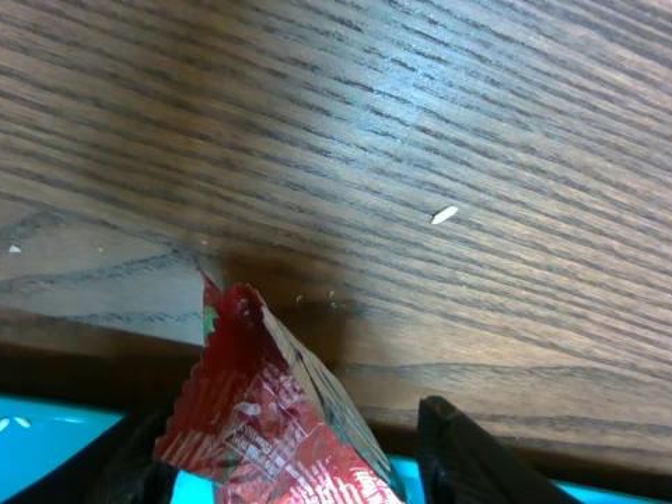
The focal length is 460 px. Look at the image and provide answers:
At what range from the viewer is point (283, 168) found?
114 mm

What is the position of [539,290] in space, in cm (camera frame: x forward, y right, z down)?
(13.7, 5.9, 1.1)

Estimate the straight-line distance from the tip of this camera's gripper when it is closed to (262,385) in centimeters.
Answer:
1.2

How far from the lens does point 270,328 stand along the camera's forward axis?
9.3 cm

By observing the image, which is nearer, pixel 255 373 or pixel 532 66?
pixel 255 373

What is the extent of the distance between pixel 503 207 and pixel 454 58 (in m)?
0.041

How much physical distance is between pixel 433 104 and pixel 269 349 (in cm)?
7.1

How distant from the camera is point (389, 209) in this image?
12.2cm

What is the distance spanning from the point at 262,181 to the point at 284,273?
0.026m

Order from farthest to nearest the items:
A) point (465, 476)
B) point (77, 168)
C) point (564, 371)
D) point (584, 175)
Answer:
1. point (564, 371)
2. point (584, 175)
3. point (77, 168)
4. point (465, 476)

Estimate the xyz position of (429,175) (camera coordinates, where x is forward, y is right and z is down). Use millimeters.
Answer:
(120, 24, -20)

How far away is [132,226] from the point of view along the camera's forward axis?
11.3 cm

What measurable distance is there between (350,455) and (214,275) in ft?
0.185

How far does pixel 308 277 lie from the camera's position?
0.409ft

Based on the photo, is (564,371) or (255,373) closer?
(255,373)

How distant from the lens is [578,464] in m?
0.163

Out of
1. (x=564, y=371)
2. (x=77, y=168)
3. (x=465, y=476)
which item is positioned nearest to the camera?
(x=465, y=476)

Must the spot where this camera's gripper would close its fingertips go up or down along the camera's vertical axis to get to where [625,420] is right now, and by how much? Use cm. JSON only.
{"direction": "down", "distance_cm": 2.3}

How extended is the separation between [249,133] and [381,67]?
0.116 feet

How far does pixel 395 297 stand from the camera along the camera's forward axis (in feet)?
0.429

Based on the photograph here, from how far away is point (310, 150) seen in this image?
113mm

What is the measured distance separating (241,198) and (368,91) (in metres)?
0.041

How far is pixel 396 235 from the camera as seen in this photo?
124mm

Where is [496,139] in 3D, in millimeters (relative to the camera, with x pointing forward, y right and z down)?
(120, 41, -29)

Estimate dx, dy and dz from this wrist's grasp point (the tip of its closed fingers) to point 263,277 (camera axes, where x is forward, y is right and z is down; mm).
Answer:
(28, -12, -27)

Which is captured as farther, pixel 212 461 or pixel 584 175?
pixel 584 175

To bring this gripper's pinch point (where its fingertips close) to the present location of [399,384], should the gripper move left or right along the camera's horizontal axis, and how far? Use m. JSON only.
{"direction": "right", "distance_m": 0.027}
